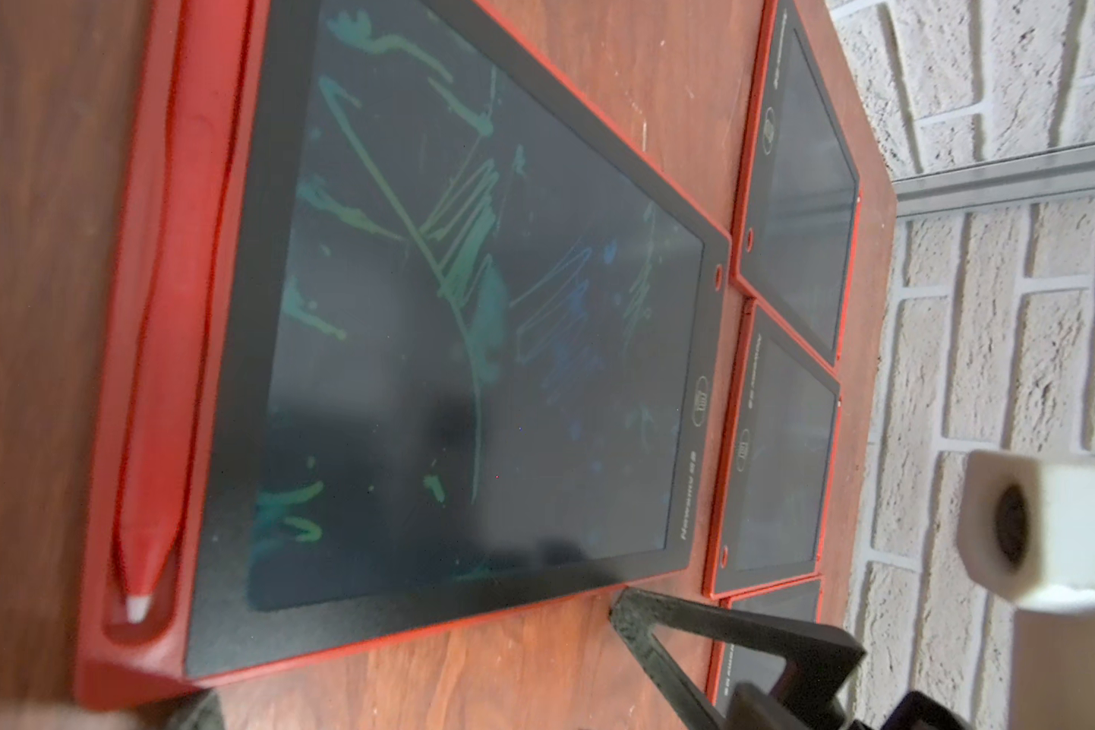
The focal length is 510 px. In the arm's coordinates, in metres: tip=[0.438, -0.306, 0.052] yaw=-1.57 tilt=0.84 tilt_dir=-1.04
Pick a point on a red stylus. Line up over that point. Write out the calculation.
Red stylus: pixel (159, 415)
Going straight down, the gripper lands at: (395, 643)
Gap right in the picture ≈ -0.045 m
Gap up in the picture ≈ 0.051 m
Picture right, in the arm's axes = (cos(yaw), sin(yaw)) = (cos(-1.57), sin(-1.57)) = (0.001, -1.000)
Picture up, in the arm's axes = (-sin(yaw), cos(yaw)) = (1.000, 0.001)
Move = gap right * picture right + gap up * picture up = -0.045 * (0.001, -1.000) + 0.051 * (1.000, 0.001) = (0.051, 0.045) m
Goal = tip + move = (0.438, -0.306) + (0.051, 0.045) = (0.489, -0.261) m
Length of the move = sqrt(0.051^2 + 0.045^2) = 0.068 m
Lined up before moving (within 0.02 m)? 0.068 >= 0.02, so no
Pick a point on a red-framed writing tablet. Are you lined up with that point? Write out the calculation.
Red-framed writing tablet: pixel (470, 297)
Going straight down, the gripper lands at: (395, 643)
Gap right in the picture ≈ 0.022 m
Gap up in the picture ≈ 0.073 m
Picture right, in the arm's axes = (cos(yaw), sin(yaw)) = (cos(-1.57), sin(-1.57)) = (0.001, -1.000)
Picture up, in the arm's axes = (-sin(yaw), cos(yaw)) = (1.000, 0.001)
Move = gap right * picture right + gap up * picture up = 0.022 * (0.001, -1.000) + 0.073 * (1.000, 0.001) = (0.073, -0.022) m
Goal = tip + move = (0.438, -0.306) + (0.073, -0.022) = (0.511, -0.328) m
Length of the move = sqrt(0.073^2 + (-0.022)^2) = 0.076 m
Lined up (within 0.02 m)? 0.076 >= 0.02, so no
